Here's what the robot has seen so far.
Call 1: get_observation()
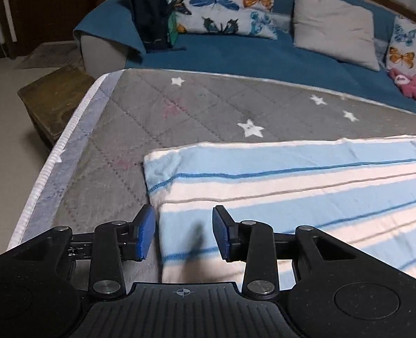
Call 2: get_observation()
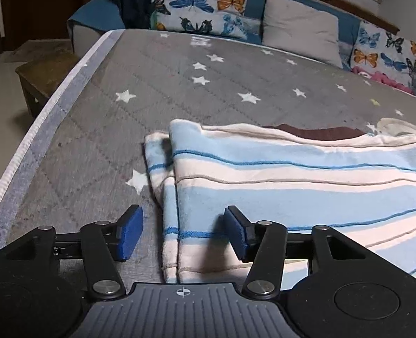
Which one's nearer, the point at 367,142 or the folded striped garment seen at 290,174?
the folded striped garment seen at 290,174
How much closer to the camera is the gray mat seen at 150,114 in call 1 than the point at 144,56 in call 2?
3.5 inches
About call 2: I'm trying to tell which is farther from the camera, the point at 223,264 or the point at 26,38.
the point at 26,38
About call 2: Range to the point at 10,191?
6.8 inches
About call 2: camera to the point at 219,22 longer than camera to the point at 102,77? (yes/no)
yes
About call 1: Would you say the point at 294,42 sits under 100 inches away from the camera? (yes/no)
yes
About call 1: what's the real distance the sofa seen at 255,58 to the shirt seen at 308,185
41.5 inches
